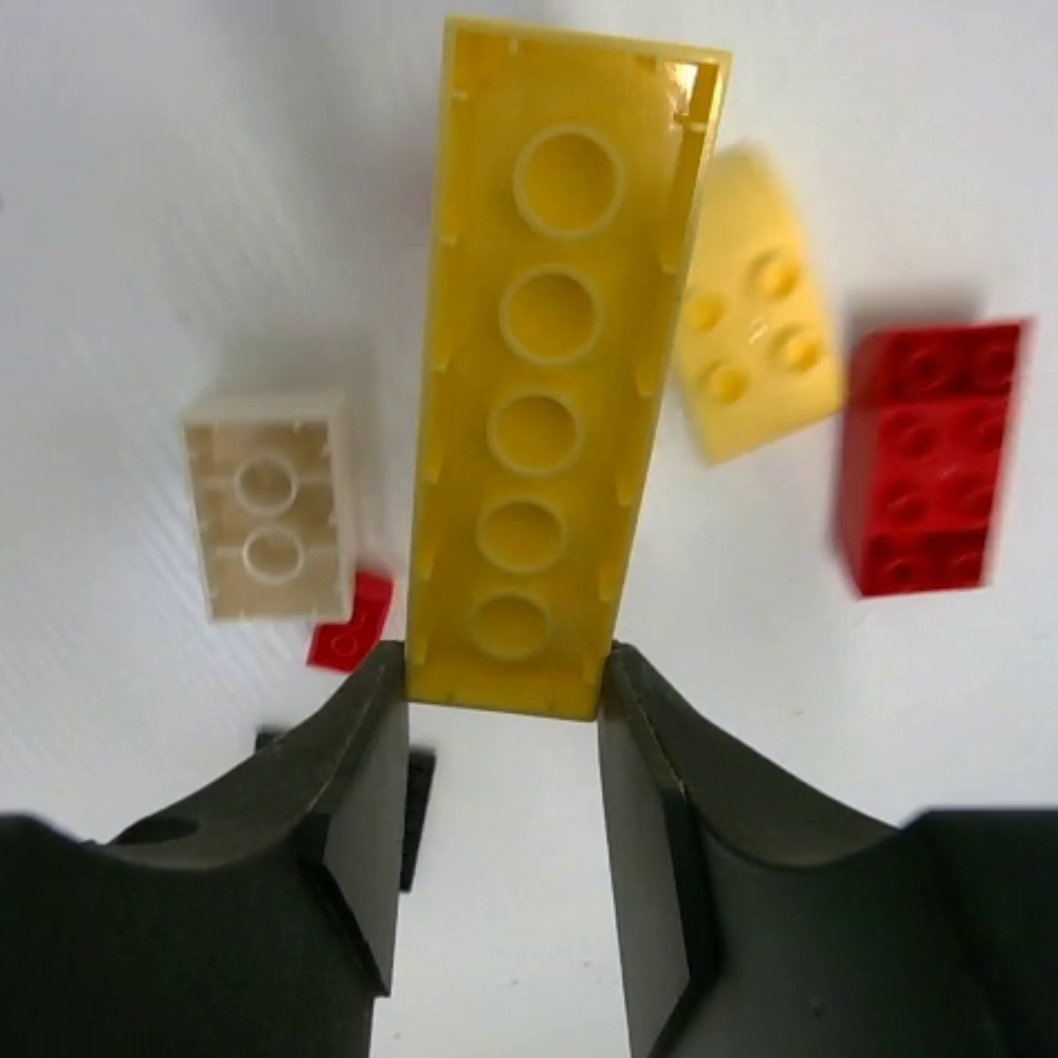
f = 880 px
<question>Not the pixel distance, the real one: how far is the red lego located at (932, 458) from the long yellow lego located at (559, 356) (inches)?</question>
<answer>The vector from the red lego located at (932, 458) to the long yellow lego located at (559, 356) has a length of 4.5 inches.</answer>
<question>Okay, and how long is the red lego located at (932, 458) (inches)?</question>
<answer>From one end to the other, the red lego located at (932, 458) is roughly 2.4 inches.</answer>
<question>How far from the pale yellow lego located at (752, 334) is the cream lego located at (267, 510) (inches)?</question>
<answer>Measured in 3D, the distance from the cream lego located at (267, 510) to the pale yellow lego located at (752, 334) is 4.2 inches.</answer>
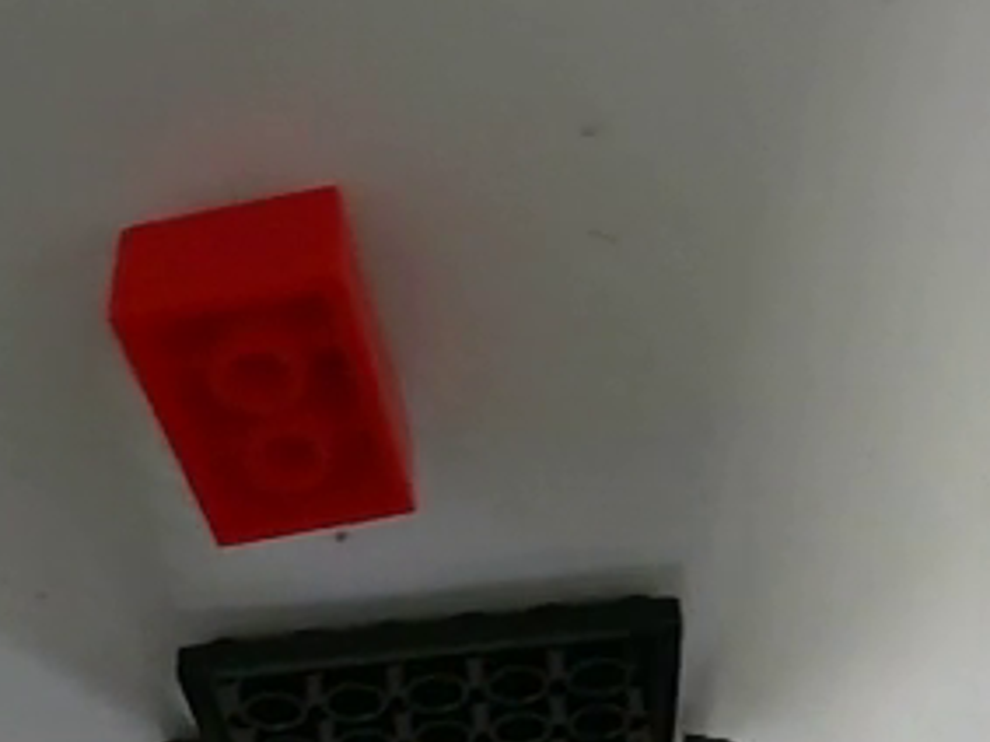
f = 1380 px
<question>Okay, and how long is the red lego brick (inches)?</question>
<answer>From one end to the other, the red lego brick is roughly 1.0 inches.</answer>
